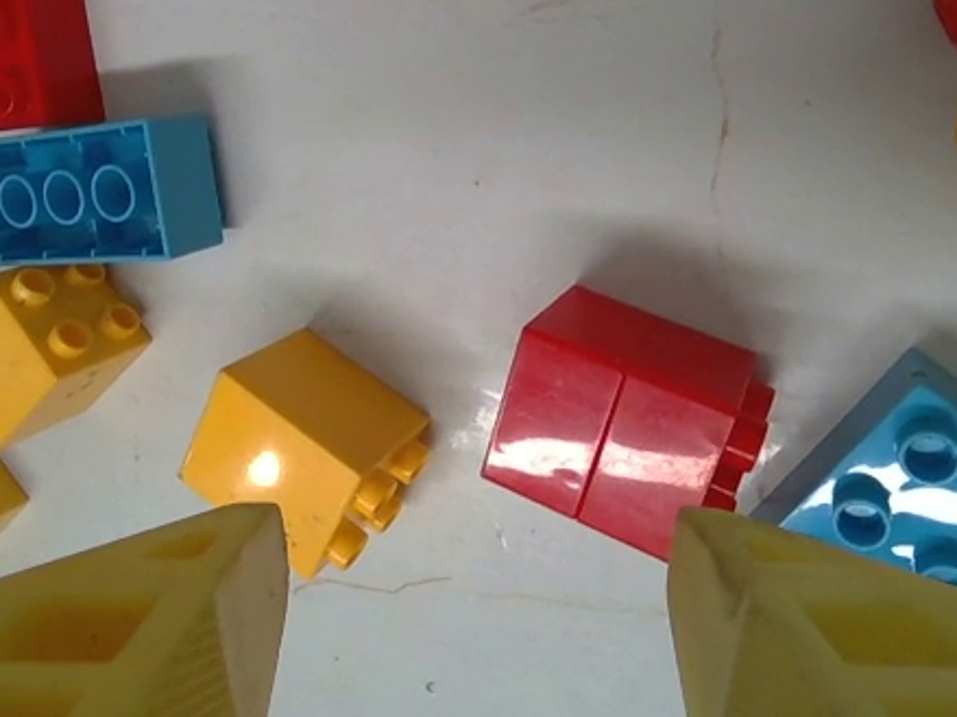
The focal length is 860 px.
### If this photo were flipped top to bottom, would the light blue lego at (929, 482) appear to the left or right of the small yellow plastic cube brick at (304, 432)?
Right

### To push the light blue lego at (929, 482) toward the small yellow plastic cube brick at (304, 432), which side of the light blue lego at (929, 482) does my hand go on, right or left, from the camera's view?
Right

